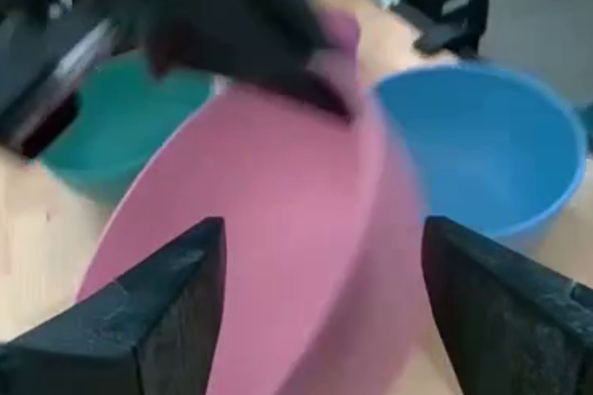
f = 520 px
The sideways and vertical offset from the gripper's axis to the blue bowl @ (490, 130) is 13.2 cm right and 4.8 cm down.
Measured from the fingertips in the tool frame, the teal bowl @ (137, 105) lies 14.0 cm left, 5.8 cm down and 35.3 cm forward.
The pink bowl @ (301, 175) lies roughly 11.0 cm from the fingertips.
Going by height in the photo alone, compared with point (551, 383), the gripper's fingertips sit higher.
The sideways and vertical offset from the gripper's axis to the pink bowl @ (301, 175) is 0.2 cm left and 2.6 cm down.
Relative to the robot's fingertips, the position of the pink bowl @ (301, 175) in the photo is higher.
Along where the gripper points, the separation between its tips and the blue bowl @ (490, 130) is 24.5 cm.
